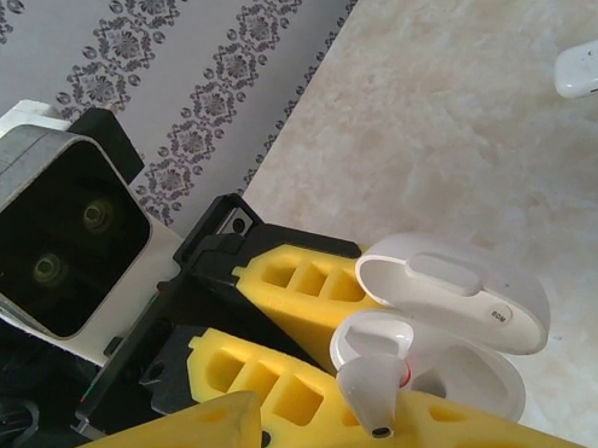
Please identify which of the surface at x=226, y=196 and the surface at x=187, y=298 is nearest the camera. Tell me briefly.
Pretty sure it's the surface at x=187, y=298.
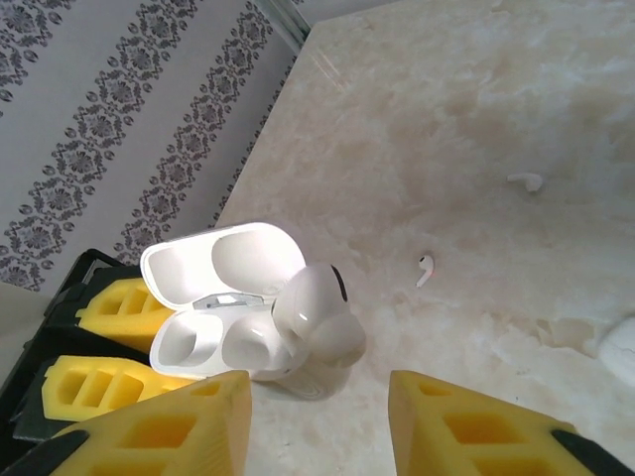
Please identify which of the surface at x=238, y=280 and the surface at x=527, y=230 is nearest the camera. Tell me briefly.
Pretty sure it's the surface at x=238, y=280.
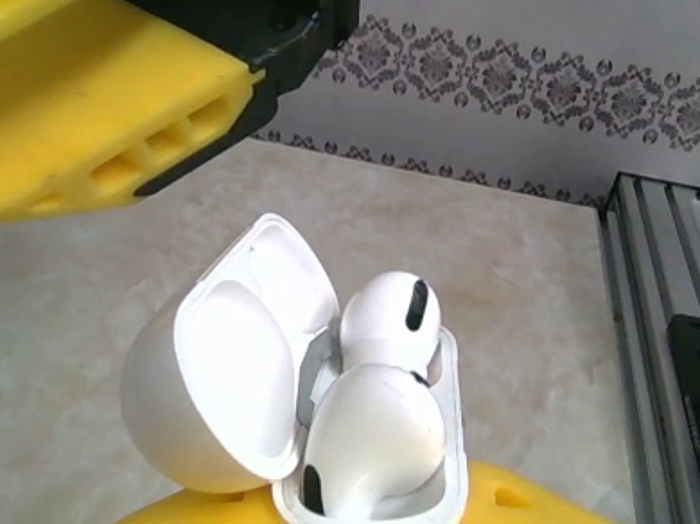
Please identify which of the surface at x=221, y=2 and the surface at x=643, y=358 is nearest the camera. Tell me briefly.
Pretty sure it's the surface at x=221, y=2.
